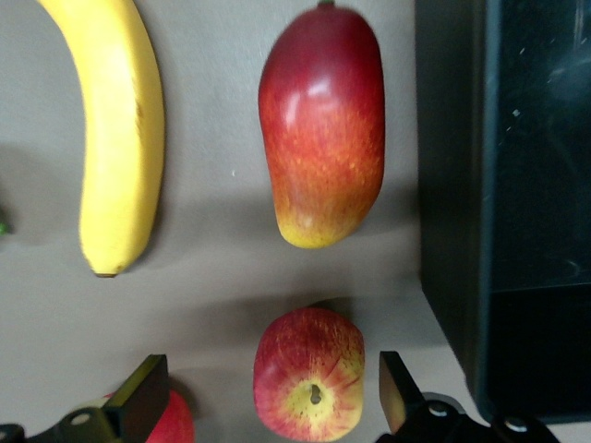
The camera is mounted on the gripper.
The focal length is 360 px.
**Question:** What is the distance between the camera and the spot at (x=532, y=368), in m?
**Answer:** ~0.167 m.

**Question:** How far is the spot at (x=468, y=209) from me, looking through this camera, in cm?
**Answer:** ~13.8 cm.

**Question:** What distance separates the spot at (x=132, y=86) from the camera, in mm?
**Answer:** ~177 mm.

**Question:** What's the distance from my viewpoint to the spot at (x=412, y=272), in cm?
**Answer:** ~23.4 cm.

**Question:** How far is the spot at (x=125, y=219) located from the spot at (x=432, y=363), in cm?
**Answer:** ~22.1 cm.

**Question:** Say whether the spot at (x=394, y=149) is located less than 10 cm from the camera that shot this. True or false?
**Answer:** False.

